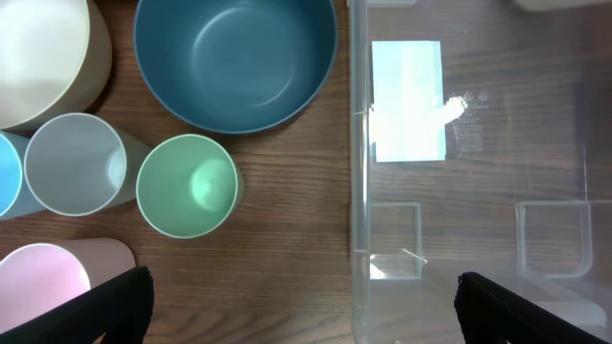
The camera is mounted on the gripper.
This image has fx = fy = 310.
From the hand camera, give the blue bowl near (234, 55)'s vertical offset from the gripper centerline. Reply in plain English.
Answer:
Nudge it 0.041 metres up.
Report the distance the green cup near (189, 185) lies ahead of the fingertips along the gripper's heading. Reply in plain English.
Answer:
Something like 0.198 metres.
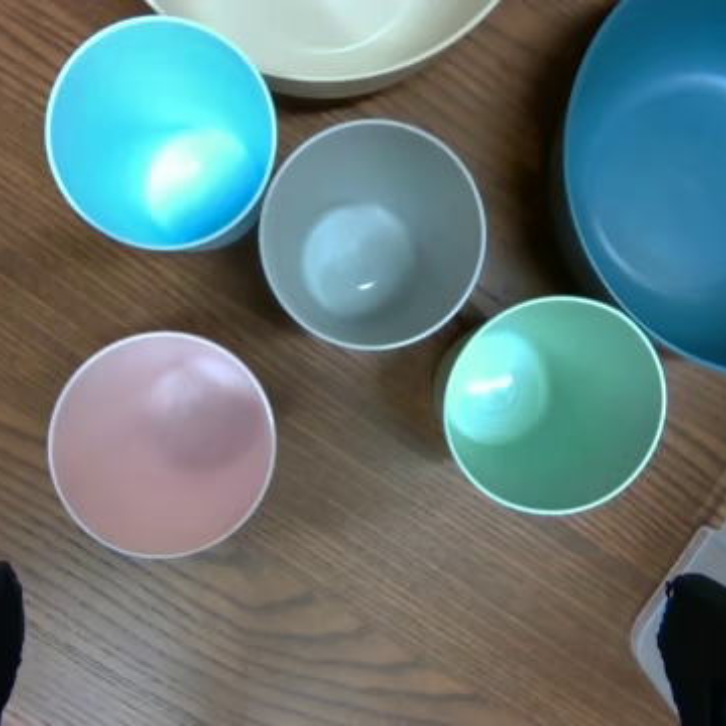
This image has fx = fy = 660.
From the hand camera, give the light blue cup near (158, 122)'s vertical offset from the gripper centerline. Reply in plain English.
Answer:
Nudge it 0.043 metres up.
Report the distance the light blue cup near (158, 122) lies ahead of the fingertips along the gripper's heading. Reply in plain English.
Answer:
Something like 0.225 metres.
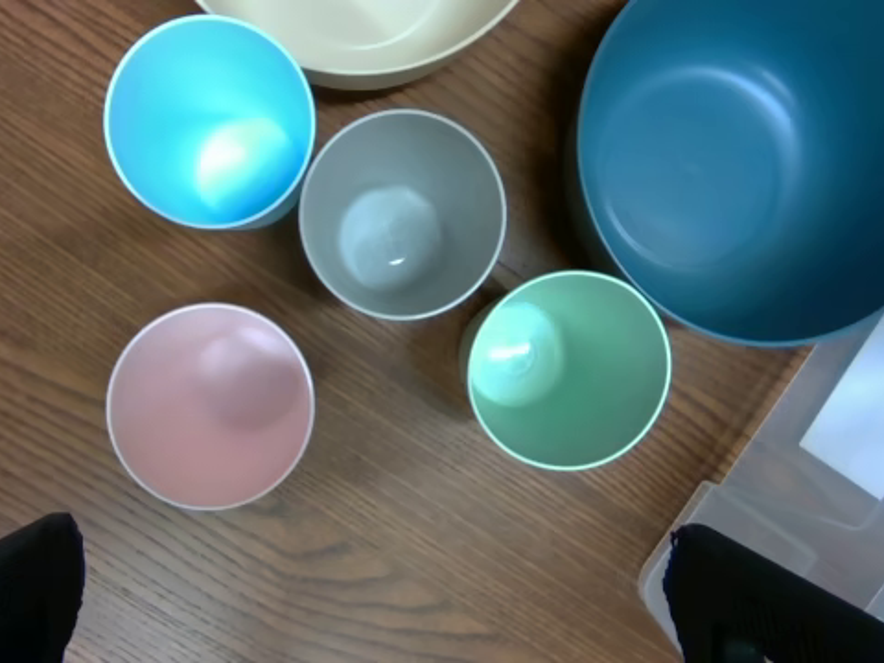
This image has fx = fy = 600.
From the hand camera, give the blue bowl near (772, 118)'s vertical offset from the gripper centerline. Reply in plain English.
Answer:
Nudge it 0.037 metres up.
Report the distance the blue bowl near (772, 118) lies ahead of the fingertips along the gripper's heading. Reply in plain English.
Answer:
Something like 0.254 metres.
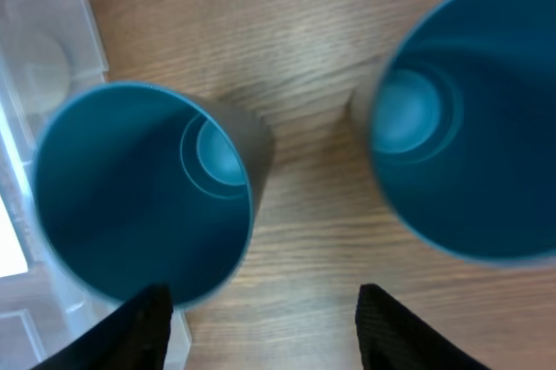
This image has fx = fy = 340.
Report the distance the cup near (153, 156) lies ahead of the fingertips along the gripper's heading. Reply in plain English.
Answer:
Something like 0.138 metres.
